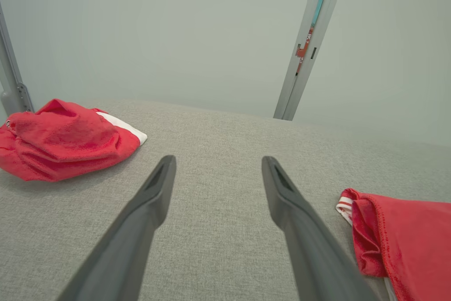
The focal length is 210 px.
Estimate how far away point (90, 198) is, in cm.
23.2
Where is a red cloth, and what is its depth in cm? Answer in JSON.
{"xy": [55, 144], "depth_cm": 20.9}
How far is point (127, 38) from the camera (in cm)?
68.7
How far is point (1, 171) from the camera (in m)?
0.257
